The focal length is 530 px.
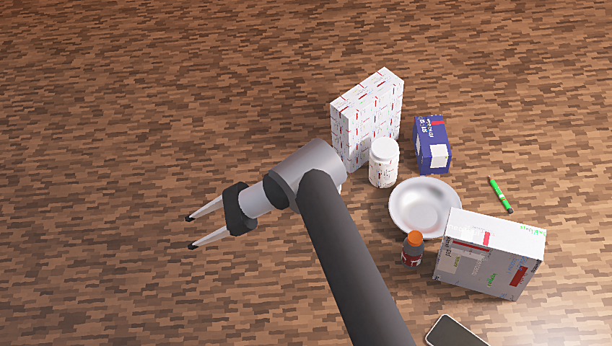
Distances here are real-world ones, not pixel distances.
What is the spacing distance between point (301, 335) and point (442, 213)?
1.361ft

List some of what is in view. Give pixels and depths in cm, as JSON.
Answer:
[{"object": "pen", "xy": [501, 195], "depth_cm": 121.0}, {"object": "bowl", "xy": [423, 206], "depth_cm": 121.8}, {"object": "jar", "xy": [383, 162], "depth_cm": 117.3}, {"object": "box", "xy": [431, 145], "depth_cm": 122.8}]

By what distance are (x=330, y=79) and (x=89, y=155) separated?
668mm

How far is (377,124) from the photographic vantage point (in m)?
1.217

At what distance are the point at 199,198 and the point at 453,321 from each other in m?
0.637

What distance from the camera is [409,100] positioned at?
1407mm

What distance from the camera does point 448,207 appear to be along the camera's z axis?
1200mm

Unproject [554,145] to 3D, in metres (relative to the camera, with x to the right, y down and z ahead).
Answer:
(0.599, -0.065, 1.288)

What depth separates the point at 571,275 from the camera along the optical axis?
1102mm

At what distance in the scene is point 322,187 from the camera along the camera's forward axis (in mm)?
824

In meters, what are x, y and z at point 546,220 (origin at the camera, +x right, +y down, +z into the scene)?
(0.530, 0.104, 1.178)

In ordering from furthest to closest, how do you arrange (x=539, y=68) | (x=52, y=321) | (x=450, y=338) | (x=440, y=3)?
(x=440, y=3) → (x=539, y=68) → (x=52, y=321) → (x=450, y=338)

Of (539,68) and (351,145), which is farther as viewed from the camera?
(539,68)

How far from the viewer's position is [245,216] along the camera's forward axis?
3.089 feet

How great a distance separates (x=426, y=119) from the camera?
1273 millimetres

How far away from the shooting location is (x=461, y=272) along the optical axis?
105.4 cm

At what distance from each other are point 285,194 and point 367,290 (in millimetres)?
274

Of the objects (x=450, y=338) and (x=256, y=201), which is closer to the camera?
(x=256, y=201)
